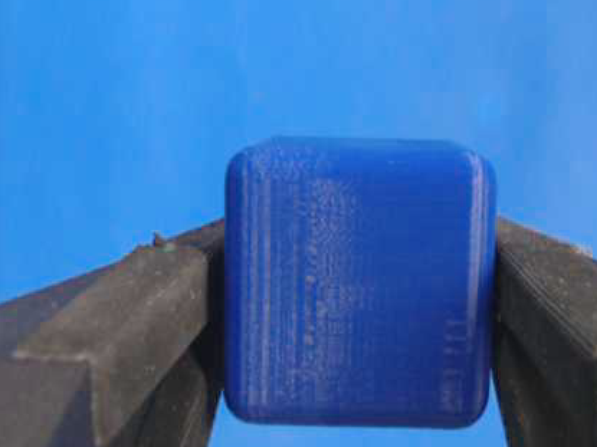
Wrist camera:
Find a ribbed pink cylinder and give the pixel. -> There isn't a ribbed pink cylinder in this view.
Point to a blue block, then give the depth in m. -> <358, 279>, 0.125 meters
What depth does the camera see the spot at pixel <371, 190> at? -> Approximately 0.124 meters.
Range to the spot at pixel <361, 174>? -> About 0.124 meters from the camera.
